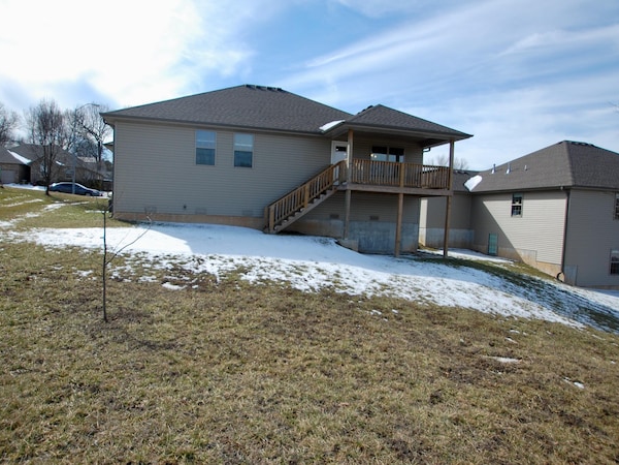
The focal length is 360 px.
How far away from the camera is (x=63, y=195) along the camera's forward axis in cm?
3009

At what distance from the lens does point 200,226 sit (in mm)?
13672

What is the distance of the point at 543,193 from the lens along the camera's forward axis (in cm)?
1960

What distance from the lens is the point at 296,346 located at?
5113mm

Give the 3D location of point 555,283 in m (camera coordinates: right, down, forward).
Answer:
(10.58, 2.19, 15.70)

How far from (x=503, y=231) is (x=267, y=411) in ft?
72.5

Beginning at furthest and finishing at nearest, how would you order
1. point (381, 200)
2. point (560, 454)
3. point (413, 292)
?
point (381, 200) > point (413, 292) > point (560, 454)

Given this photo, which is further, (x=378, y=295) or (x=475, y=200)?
(x=475, y=200)

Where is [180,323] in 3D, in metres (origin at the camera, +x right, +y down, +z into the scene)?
(-1.91, 1.34, 5.35)

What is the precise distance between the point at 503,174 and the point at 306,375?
77.5ft

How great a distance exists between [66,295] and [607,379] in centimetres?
851

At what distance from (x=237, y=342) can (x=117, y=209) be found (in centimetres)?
1100

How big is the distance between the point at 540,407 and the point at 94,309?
613 centimetres

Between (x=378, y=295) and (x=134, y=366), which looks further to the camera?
(x=378, y=295)

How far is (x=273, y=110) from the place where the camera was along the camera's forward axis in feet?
52.9

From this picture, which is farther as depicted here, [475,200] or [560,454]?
[475,200]

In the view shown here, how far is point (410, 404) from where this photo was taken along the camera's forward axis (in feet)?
12.9

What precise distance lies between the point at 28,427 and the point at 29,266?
5.29 metres

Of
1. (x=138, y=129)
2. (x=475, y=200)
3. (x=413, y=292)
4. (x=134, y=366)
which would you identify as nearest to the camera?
(x=134, y=366)

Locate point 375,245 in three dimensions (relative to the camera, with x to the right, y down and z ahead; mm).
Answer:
(2927, 572, 16267)

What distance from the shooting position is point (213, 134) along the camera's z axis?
1436 centimetres

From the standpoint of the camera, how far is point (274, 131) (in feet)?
48.0

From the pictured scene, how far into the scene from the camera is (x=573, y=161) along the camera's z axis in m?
19.8
